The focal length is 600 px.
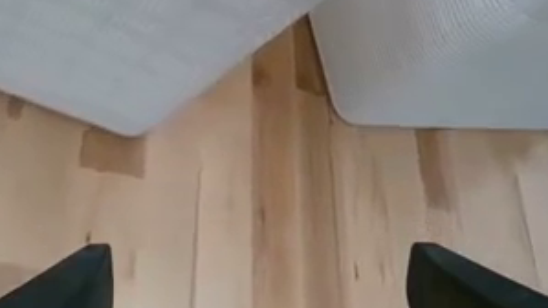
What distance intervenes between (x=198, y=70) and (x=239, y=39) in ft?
0.130

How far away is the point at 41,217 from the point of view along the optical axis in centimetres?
36.2

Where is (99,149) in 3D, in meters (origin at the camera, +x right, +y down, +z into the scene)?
(-0.122, -0.003, 0.403)

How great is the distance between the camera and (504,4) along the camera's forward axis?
1.227ft

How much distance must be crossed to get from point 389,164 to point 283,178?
0.118m

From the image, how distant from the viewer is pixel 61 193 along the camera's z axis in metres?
0.375

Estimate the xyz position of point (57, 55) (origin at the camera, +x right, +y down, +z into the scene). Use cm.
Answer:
(-12.5, -5.6, 32.9)

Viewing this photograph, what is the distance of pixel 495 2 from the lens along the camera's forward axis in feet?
1.238

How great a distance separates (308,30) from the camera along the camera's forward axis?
0.563 m

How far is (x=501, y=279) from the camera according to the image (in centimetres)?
9.2

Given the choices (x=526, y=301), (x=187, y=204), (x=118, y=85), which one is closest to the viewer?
(x=526, y=301)

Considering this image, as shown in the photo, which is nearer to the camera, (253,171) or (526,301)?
(526,301)

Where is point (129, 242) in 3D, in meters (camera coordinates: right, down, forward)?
(-0.097, 0.059, 0.387)

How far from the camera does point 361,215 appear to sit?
0.503 metres

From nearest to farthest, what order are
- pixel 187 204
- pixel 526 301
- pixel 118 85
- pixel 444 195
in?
pixel 526 301 → pixel 118 85 → pixel 187 204 → pixel 444 195

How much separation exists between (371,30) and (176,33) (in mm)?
216

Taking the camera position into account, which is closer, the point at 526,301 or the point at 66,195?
the point at 526,301

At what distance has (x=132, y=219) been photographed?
0.395 metres

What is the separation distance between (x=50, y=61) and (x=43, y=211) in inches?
3.82

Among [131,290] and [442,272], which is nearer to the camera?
[442,272]

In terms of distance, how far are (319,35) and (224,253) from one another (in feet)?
0.729

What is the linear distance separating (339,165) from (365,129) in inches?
2.11

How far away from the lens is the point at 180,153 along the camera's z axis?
43.6 centimetres
